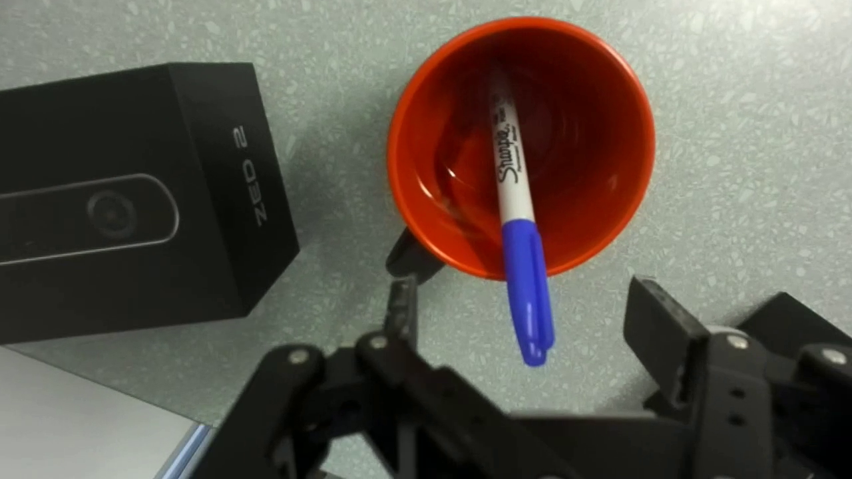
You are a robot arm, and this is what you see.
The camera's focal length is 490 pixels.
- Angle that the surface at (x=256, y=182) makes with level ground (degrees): 89
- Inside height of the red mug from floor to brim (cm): 8.0
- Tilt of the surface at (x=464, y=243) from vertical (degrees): 4
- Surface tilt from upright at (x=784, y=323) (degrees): 2
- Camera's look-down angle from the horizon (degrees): 70
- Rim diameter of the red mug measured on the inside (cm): 8.2
